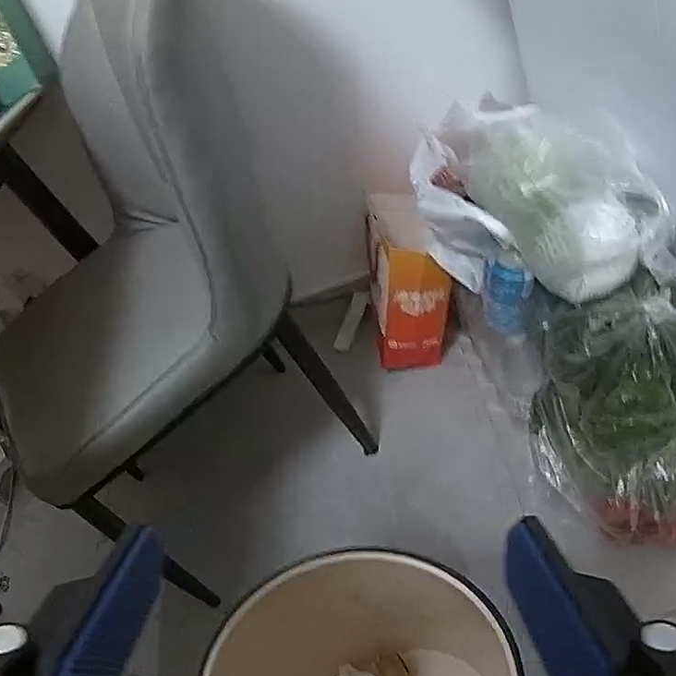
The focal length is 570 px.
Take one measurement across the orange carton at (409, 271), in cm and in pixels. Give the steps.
True span ≈ 31.7 cm
Edge pixels: (403, 194), (418, 366)
Span in the image = √((418 - 403)² + (366 - 194)²) = 173 px
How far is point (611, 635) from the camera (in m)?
0.074
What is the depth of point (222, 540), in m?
0.971
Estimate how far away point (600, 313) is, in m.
0.600
